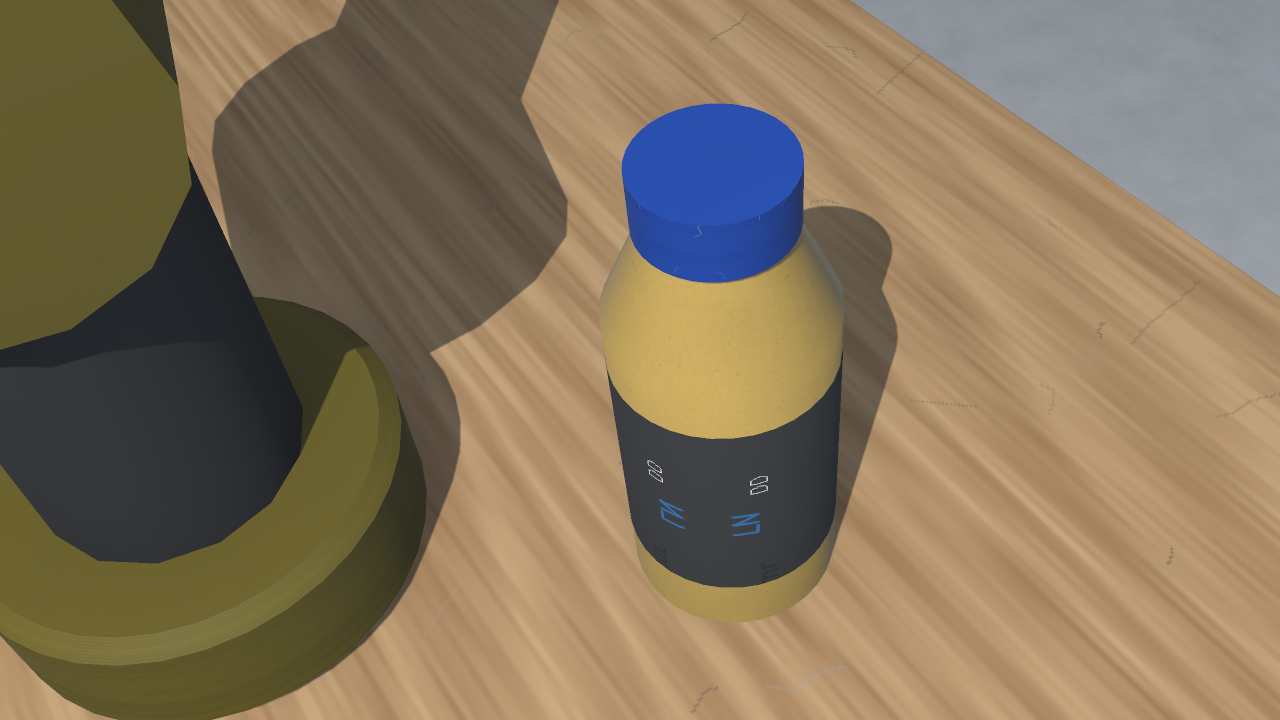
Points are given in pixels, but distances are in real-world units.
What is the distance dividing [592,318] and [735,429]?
0.396 feet

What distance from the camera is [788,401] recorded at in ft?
0.768

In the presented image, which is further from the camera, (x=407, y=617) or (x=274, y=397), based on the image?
(x=407, y=617)

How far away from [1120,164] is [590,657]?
1378 mm

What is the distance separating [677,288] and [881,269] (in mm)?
144

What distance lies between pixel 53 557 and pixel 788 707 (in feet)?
0.509

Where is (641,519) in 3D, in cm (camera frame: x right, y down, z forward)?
(0.0, 3.3, 27.6)

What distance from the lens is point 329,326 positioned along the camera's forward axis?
0.308 metres

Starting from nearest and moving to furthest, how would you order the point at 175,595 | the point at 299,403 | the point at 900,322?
the point at 175,595, the point at 299,403, the point at 900,322

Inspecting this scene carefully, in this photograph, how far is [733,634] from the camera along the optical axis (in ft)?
0.942

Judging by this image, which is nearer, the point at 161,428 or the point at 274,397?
the point at 161,428

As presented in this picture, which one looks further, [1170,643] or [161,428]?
[1170,643]

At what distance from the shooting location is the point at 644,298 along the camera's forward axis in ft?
0.746

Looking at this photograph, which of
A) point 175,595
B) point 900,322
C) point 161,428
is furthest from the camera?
point 900,322

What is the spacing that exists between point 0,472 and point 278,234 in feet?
0.383

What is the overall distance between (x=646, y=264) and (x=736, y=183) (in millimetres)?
22

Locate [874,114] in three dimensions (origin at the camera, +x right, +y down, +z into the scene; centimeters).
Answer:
(7.0, -7.3, 39.4)

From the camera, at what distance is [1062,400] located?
0.320 metres

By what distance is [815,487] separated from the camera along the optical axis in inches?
10.32

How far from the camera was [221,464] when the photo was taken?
26.0 centimetres

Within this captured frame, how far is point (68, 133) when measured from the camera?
0.180 meters

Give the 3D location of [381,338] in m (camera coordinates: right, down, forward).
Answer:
(-0.069, -0.006, 0.352)

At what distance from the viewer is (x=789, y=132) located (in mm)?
220
